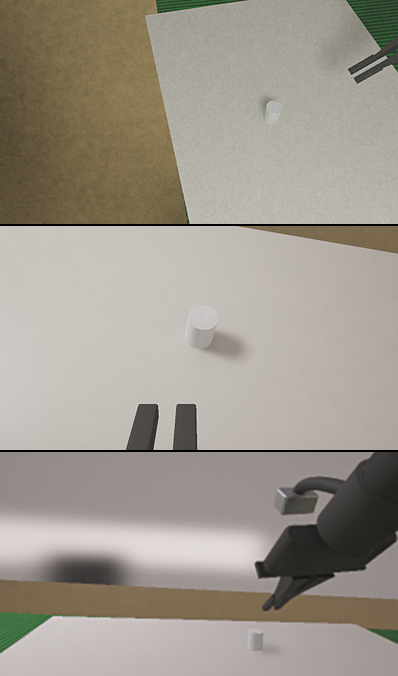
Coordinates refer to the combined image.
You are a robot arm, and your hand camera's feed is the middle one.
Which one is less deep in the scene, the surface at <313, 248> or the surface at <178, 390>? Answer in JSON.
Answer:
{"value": "surface at <178, 390>"}
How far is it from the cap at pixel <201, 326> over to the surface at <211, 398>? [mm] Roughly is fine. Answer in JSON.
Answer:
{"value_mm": 59}
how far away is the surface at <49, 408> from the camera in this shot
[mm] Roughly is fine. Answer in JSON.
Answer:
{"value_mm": 216}
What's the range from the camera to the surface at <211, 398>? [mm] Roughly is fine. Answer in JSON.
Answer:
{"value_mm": 236}
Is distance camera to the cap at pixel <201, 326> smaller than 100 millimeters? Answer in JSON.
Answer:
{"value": false}
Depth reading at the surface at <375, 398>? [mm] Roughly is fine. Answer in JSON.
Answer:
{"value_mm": 255}
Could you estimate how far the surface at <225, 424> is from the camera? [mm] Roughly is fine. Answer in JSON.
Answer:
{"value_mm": 227}
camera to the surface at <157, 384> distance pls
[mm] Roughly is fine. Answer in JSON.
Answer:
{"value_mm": 236}
